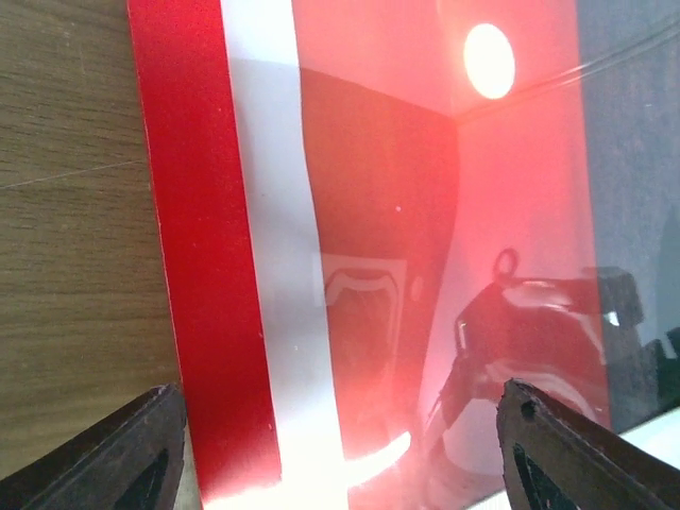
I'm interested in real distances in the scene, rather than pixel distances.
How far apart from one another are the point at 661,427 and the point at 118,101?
0.253m

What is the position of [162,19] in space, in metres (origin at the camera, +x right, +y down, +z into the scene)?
(-0.046, -0.063, 0.108)

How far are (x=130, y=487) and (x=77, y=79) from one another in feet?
0.310

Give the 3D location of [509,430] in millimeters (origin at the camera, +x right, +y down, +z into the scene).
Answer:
(39, 39, 95)

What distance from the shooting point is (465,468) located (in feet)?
0.494

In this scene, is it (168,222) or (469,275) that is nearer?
(168,222)

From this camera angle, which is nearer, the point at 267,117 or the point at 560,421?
the point at 560,421

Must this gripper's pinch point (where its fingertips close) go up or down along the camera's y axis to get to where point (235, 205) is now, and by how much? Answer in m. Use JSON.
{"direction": "up", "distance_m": 0.049}

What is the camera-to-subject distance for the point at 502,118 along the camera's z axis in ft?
0.501

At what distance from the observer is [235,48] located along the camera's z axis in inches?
4.48

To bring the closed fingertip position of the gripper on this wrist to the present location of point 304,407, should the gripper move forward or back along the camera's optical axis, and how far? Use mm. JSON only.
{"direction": "forward", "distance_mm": 30}

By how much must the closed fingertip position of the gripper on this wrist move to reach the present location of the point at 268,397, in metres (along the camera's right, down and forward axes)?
(-0.021, 0.006, 0.026)

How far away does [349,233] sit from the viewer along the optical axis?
12.9cm

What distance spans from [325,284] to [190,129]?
0.189 ft

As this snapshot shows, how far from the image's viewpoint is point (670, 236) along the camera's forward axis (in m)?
0.198

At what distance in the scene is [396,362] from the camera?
13.8cm

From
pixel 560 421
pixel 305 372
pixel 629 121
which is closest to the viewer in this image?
pixel 560 421

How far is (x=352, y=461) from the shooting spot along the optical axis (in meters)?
0.132

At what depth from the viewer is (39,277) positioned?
0.326 feet

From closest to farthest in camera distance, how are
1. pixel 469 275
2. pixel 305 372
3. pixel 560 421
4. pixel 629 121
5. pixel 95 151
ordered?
pixel 560 421 → pixel 95 151 → pixel 305 372 → pixel 469 275 → pixel 629 121

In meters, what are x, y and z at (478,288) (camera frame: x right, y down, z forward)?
(0.051, 0.010, 0.151)

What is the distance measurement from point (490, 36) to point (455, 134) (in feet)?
0.133

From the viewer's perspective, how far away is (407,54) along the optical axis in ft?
0.444

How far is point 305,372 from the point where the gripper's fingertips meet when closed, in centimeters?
3.2

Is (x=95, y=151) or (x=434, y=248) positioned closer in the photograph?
(x=95, y=151)

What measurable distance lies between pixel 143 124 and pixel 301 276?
0.059 meters

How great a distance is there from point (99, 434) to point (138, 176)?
6.5 centimetres
